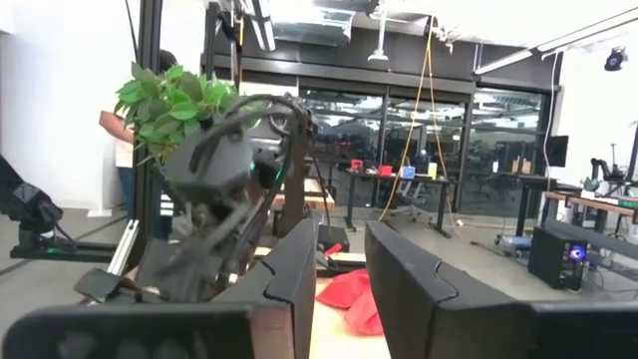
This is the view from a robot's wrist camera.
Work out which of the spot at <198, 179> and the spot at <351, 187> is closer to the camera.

The spot at <198, 179>, it seems.

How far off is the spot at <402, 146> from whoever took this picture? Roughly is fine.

Roughly 5.0 meters.

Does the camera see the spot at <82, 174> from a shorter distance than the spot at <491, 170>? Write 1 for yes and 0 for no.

1

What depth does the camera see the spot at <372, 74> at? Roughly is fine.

It's about 5.0 meters away.

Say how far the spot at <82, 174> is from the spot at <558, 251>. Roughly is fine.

The distance is about 4.9 meters.

